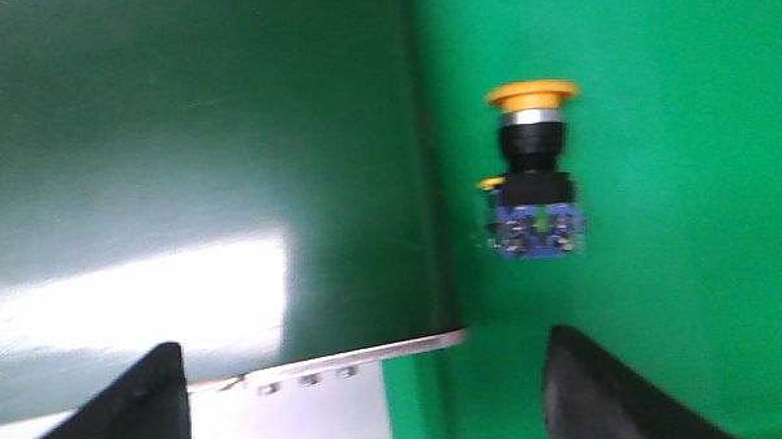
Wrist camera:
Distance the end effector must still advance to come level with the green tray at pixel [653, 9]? Roughly 229 mm.
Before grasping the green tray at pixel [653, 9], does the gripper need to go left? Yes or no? No.
